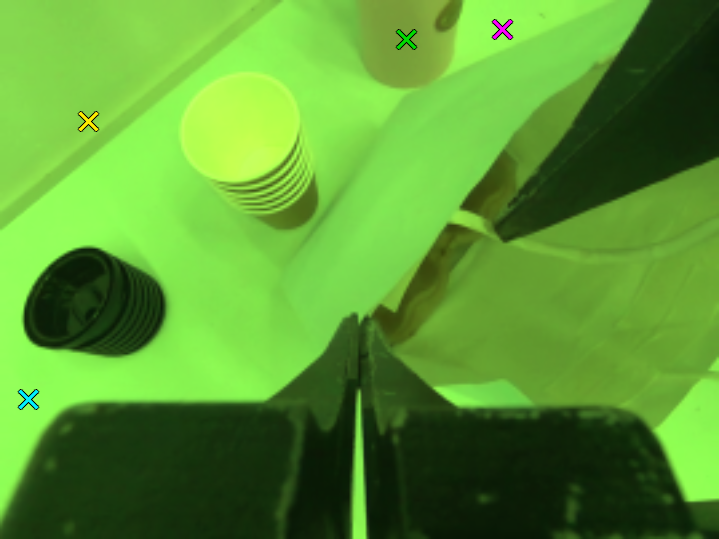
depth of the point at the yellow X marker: 50.2 centimeters
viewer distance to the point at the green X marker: 41.5 centimeters
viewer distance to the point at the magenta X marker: 48.9 centimeters
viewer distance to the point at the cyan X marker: 43.9 centimeters
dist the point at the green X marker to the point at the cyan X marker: 51.6 centimeters
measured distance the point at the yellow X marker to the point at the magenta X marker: 48.5 centimeters
